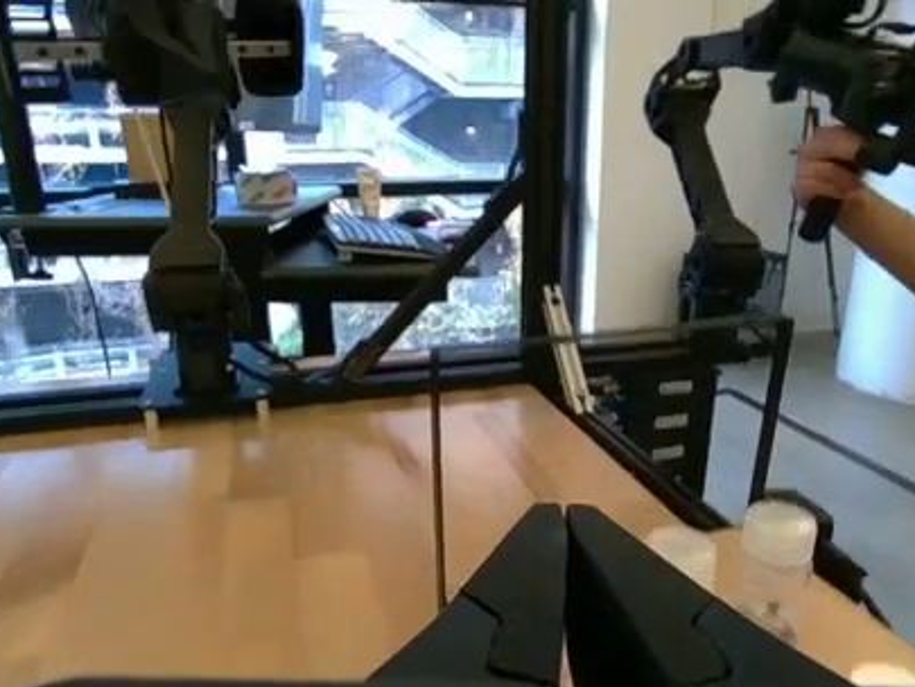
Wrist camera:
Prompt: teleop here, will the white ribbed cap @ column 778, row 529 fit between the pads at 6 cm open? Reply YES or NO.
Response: YES

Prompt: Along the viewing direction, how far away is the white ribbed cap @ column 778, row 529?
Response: Approx. 33.7 cm

